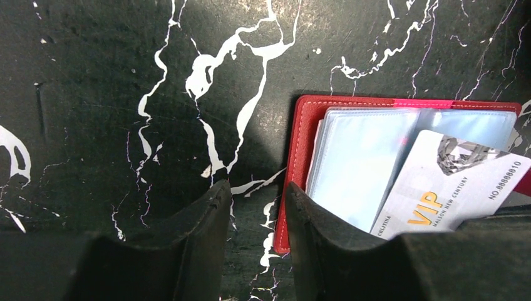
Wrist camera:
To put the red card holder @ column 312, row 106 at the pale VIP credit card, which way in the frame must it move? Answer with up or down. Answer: down
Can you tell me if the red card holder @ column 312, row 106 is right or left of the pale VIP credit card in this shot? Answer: left
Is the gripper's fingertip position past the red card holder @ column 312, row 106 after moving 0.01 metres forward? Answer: no
